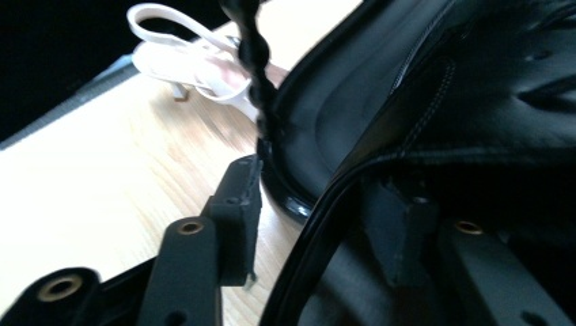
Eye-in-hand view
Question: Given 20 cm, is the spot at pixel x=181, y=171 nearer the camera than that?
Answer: No

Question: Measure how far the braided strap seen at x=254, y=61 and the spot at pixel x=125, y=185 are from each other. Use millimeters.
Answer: About 241 mm

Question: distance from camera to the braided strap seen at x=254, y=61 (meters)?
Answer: About 0.134 m

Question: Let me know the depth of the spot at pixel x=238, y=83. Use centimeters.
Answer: About 30.5 cm

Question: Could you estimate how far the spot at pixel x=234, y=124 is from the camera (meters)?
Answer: About 0.333 m

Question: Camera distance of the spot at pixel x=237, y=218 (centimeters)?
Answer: About 7.8 cm

